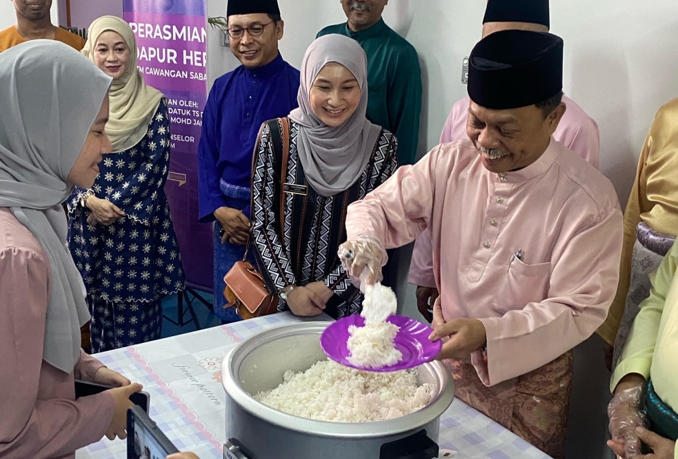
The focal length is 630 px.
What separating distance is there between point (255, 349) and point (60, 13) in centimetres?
375

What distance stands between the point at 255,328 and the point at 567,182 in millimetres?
890

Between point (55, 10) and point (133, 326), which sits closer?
point (133, 326)

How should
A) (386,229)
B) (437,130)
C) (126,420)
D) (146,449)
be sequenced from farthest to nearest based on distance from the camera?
1. (437,130)
2. (386,229)
3. (126,420)
4. (146,449)

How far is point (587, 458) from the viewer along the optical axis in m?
2.15

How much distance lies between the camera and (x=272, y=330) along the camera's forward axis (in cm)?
130

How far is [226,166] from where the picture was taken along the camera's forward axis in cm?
265

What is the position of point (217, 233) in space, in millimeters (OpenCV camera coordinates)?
(-511, 16, 2662)

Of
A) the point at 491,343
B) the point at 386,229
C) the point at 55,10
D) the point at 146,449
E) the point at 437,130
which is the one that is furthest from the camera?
the point at 55,10

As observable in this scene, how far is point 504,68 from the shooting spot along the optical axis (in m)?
1.29

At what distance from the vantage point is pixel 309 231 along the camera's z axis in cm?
210

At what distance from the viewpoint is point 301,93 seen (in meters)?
2.20

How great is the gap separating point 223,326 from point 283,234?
0.44 metres

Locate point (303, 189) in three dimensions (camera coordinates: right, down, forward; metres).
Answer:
(-0.12, -0.13, 2.09)

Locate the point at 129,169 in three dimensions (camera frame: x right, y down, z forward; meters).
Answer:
(-0.96, -0.27, 2.90)

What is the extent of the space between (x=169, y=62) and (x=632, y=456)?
335 cm

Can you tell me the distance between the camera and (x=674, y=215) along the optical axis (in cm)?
161

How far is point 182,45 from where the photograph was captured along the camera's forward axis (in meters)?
3.72

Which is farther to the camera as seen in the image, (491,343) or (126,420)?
(491,343)

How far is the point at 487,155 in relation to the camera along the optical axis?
1.37 meters

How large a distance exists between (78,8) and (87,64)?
3.51 metres

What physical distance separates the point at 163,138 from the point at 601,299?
7.16 ft

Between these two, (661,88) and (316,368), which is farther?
(661,88)
